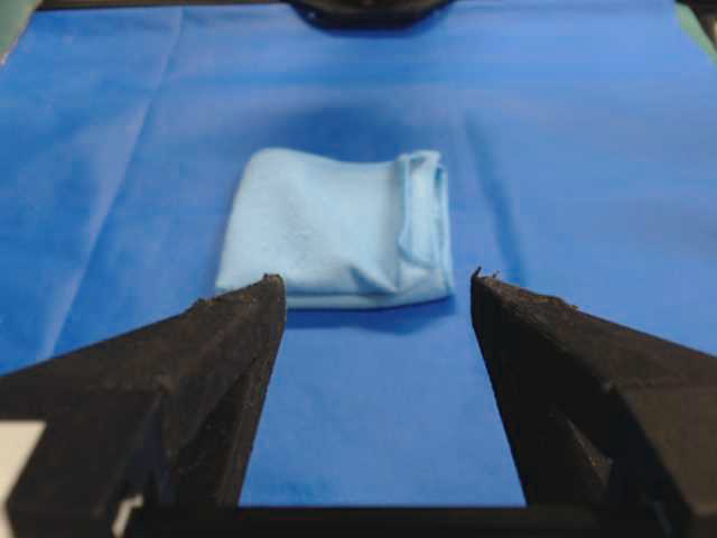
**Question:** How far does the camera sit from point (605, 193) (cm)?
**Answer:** 51.3 centimetres

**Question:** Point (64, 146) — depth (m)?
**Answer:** 0.582 metres

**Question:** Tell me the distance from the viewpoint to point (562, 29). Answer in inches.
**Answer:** 27.7 inches

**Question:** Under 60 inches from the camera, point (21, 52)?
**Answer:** yes

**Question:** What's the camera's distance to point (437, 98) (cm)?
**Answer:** 61.8 centimetres

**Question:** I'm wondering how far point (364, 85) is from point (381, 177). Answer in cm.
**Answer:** 16.9 centimetres

